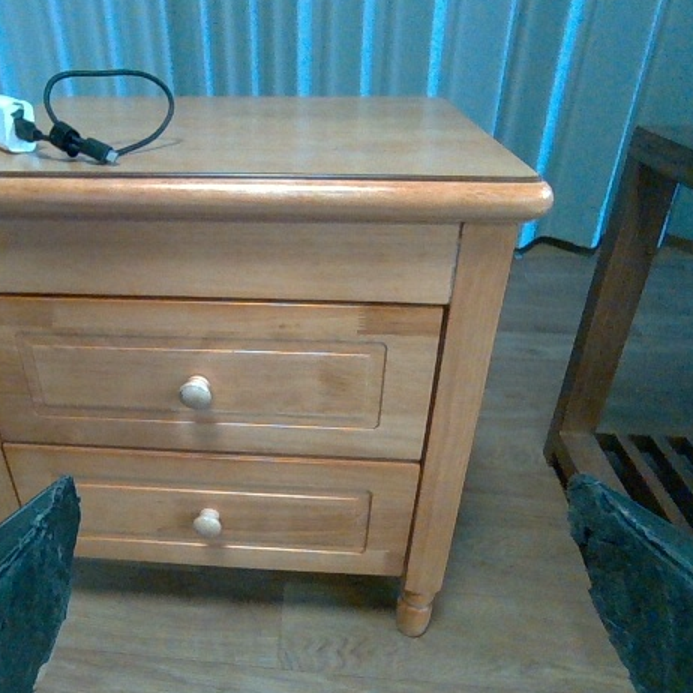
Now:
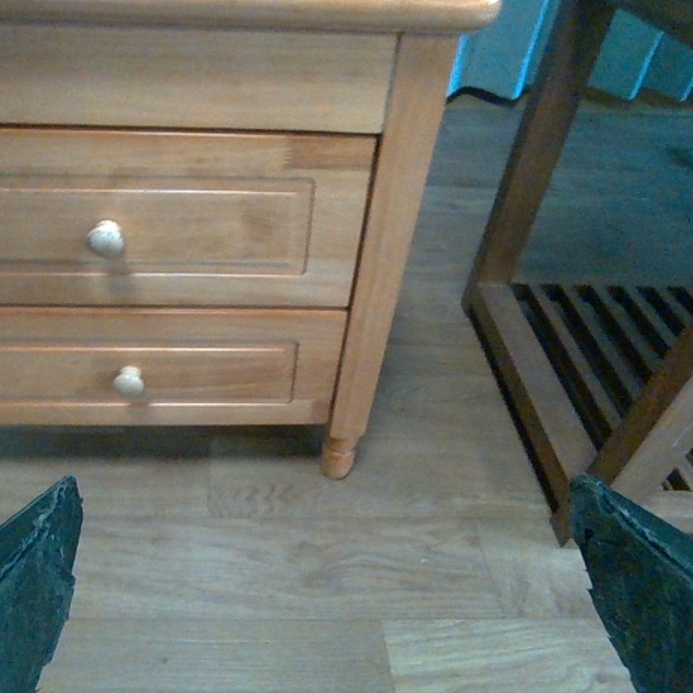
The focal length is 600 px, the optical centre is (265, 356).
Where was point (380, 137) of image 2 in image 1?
[447, 307]
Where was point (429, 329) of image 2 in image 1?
[511, 477]
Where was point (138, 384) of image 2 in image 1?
[216, 526]
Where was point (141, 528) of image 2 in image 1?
[210, 675]
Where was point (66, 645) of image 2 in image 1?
out of view
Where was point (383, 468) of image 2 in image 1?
[463, 627]
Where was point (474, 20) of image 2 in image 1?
[530, 212]
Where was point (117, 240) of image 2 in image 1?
[206, 393]
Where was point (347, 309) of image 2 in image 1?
[420, 462]
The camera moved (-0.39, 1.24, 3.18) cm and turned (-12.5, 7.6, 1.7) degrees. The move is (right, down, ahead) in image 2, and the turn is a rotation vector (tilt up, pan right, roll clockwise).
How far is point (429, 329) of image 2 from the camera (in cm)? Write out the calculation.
Match in image 1: (511, 477)
Lens distortion: small
With the camera's turn undone = (511, 477) rotated by (12.5, -7.6, -1.7) degrees = (420, 336)
Shift in x = 420 - 429 = -9 px, too small to triangulate
Depth ≈ 90.1 cm
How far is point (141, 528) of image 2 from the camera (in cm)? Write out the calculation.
Match in image 1: (210, 675)
Lens distortion: small
With the camera's turn undone = (210, 675) rotated by (12.5, -7.6, -1.7) degrees = (143, 529)
Shift in x = 143 - 141 = 2 px, too small to triangulate
Depth ≈ 63.4 cm
